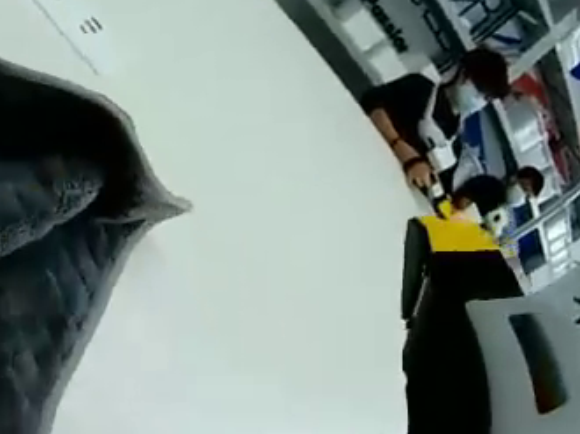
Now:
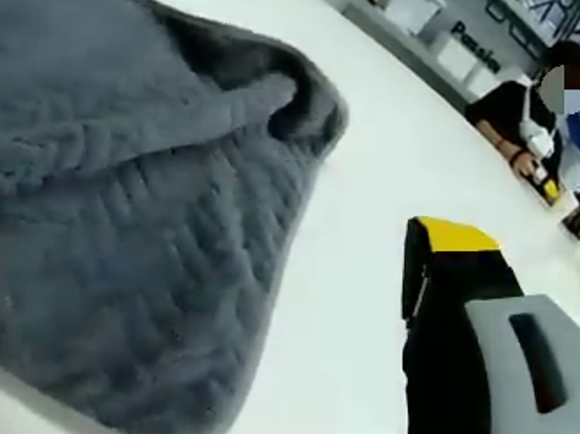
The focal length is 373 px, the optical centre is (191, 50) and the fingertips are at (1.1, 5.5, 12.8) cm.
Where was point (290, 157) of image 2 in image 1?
[71, 270]
